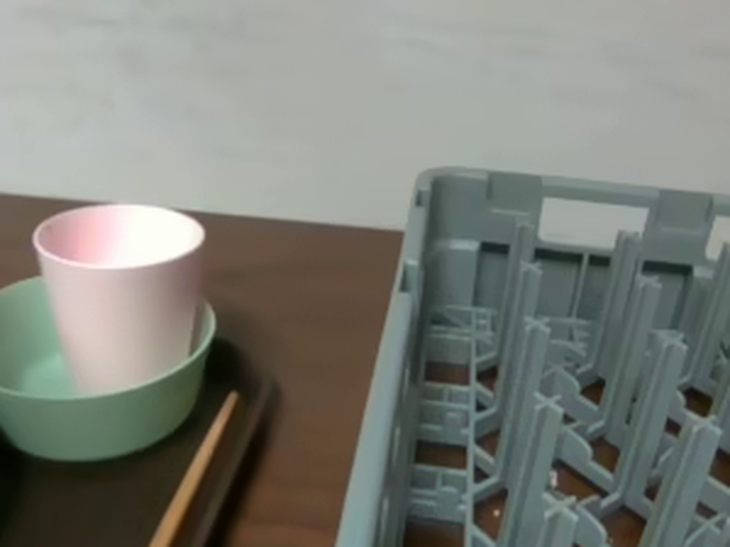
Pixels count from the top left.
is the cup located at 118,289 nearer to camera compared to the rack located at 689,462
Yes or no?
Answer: no
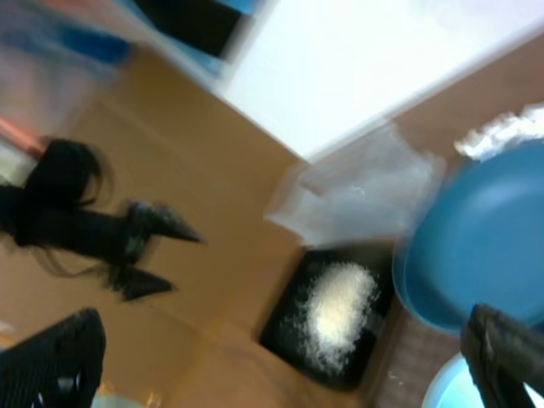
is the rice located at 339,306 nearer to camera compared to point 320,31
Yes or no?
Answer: yes
